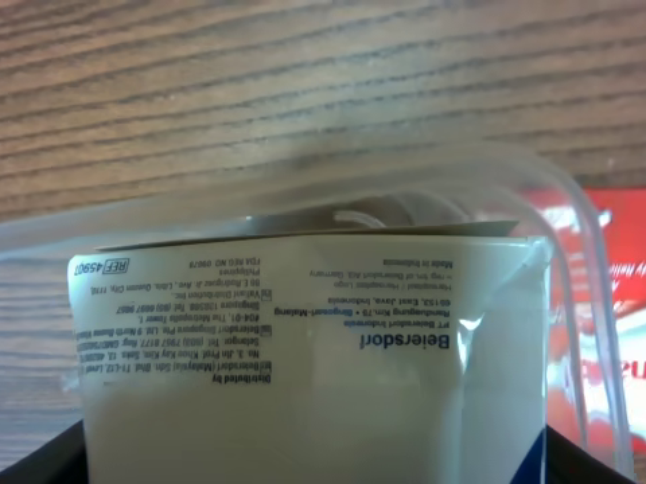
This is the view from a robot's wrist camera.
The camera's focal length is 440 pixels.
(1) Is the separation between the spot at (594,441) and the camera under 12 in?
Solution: Yes
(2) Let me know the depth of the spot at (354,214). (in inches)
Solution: Approximately 6.6 in
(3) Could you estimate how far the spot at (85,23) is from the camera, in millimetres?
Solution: Approximately 159 mm
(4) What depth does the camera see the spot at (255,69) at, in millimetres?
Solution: Approximately 160 mm
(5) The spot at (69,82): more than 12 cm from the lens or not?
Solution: Yes
